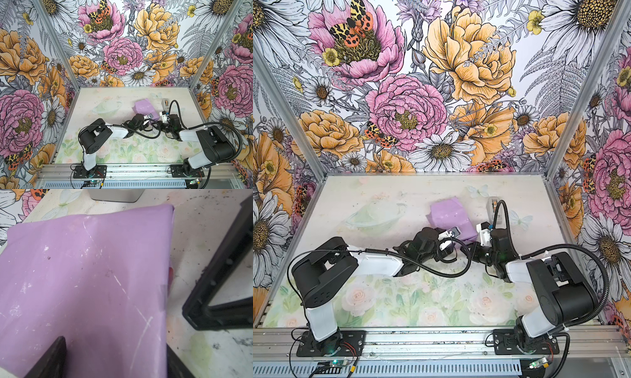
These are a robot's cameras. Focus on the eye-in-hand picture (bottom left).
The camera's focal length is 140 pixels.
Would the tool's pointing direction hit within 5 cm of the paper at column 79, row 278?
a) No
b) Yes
b
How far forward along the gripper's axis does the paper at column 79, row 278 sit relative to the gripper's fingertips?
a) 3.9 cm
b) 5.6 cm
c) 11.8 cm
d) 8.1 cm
a
